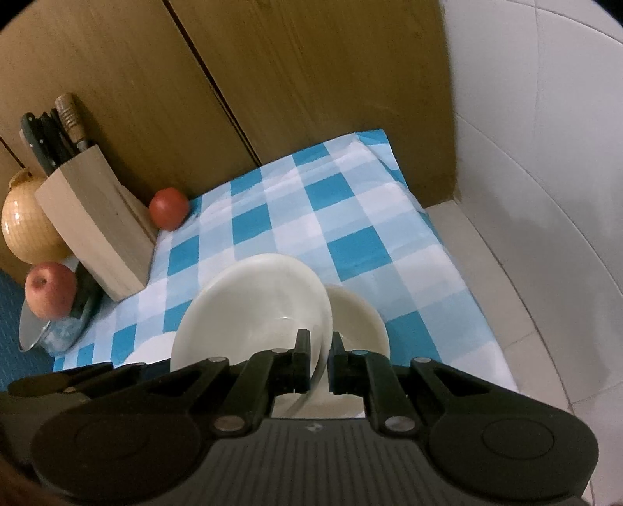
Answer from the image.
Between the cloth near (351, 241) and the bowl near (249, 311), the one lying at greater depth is the cloth.
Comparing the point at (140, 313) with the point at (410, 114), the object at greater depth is the point at (410, 114).
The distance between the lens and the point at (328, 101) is 15.7 inches.
